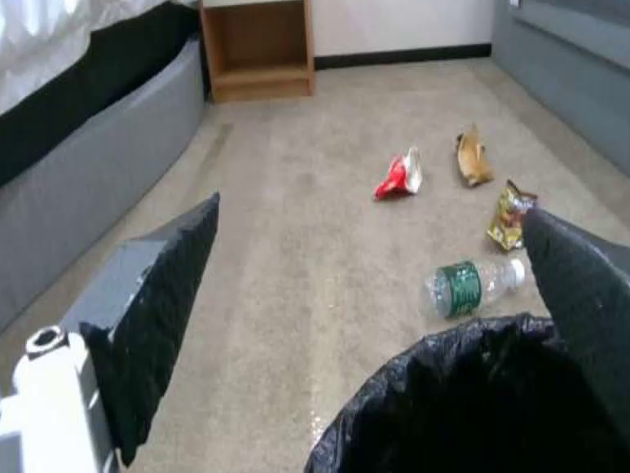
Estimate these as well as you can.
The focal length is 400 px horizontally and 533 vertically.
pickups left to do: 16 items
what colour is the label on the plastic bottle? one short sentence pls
The bottle's label is green.
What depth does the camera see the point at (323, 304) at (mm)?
703 millimetres.
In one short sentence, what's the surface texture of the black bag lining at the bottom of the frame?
It's wrinkled and slightly shiny.
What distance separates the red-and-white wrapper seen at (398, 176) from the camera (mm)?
925 millimetres.
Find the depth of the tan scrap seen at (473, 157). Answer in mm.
981 millimetres.
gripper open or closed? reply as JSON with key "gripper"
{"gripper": "open"}
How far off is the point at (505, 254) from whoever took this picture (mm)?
754 millimetres.
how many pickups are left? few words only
16 items left
